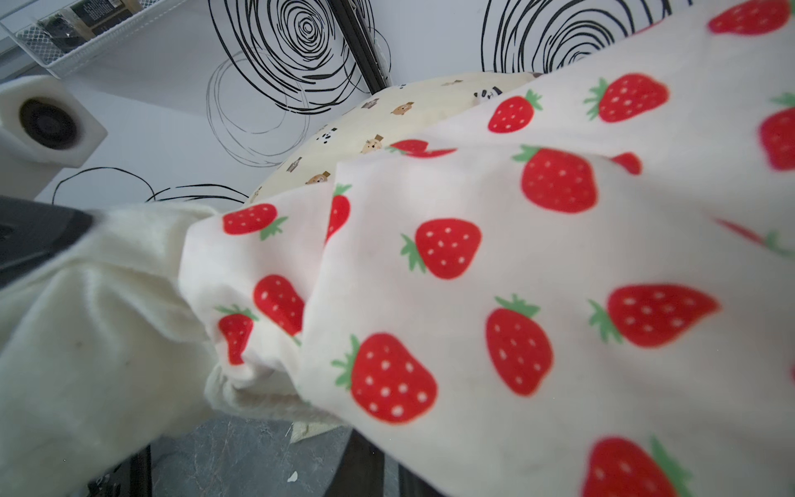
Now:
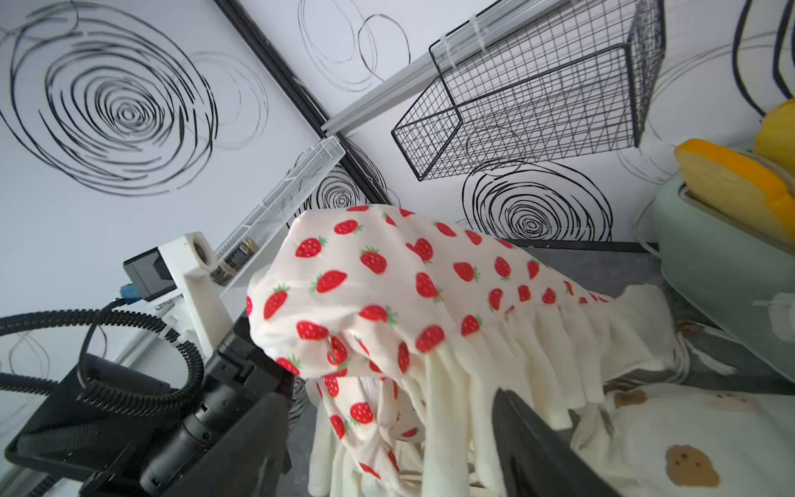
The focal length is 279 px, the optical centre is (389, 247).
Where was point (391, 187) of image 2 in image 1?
[381, 29]
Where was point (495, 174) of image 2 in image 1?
out of view
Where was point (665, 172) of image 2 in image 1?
out of view
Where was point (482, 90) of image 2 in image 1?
out of view
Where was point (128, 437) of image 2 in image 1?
moved
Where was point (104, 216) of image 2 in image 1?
out of view
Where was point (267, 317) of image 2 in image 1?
moved
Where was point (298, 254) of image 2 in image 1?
moved
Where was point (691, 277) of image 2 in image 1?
out of view
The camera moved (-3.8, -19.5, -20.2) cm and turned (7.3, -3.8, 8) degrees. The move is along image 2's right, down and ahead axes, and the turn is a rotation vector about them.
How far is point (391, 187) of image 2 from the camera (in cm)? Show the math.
Same point in image 1: (381, 29)
Lens distortion: small, but non-square pixels can throw off triangulation
Estimated depth ≈ 87.1 cm
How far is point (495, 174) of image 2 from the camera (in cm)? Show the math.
Same point in image 1: out of view, so can't triangulate
Estimated depth ≈ 60.7 cm
